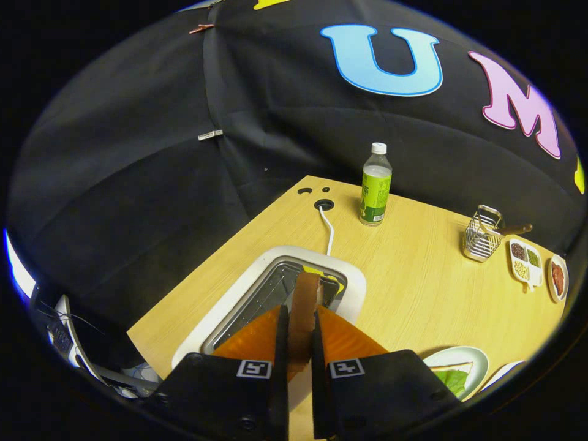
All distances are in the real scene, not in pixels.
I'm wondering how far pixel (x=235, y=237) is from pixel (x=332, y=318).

about 42.5 cm

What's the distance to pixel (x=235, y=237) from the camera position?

about 50.0 cm

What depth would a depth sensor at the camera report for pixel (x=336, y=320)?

about 11.2 cm

